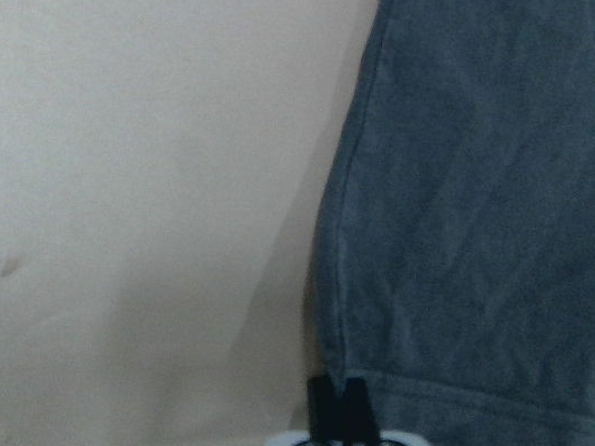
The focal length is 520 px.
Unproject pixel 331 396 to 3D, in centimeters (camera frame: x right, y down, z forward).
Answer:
(0.9, 4.7, 14.1)

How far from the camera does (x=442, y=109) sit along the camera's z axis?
0.181 m

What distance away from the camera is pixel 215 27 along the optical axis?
15.7cm

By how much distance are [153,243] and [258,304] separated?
0.123ft

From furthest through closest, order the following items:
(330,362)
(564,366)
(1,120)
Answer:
(564,366) > (330,362) > (1,120)

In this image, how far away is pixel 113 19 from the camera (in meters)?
0.146

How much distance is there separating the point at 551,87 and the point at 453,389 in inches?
4.78

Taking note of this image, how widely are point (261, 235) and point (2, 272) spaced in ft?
0.238

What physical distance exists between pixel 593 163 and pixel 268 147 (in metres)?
0.135

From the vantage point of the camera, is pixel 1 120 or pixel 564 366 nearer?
pixel 1 120

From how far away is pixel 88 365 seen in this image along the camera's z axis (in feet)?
0.478

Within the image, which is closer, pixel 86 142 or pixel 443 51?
pixel 86 142

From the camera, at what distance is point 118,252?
148 millimetres

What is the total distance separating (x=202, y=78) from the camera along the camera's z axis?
156 millimetres

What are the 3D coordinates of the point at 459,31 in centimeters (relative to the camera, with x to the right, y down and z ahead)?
(5.8, -6.9, 18.5)

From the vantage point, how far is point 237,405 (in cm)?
16.0

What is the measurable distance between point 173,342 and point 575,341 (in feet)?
0.488

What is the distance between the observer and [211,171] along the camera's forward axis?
15.7cm

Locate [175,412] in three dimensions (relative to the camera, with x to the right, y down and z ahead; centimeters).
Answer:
(-3.6, 5.6, 15.4)

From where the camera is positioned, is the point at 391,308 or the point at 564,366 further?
the point at 564,366

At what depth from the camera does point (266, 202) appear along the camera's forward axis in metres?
0.164

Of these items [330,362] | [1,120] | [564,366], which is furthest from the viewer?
[564,366]

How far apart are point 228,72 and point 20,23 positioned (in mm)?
57
